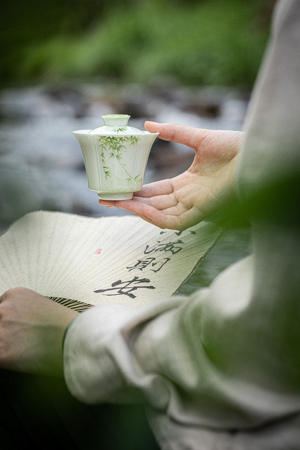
**Of the spot at column 104, row 319 and the gaiwan lid, which lies nearer to the camera?**
spot at column 104, row 319

**Of the cup foot and the spot at column 117, row 328, which lies nearer to the camera?**
spot at column 117, row 328

**Of the spot at column 296, row 110 and the ceramic gaiwan, which lies nearer to the camera?**
spot at column 296, row 110

**How far does the spot at column 80, row 280 lie from the point of view of this shot? I need it in cm. Leave out the unit.**
74.7

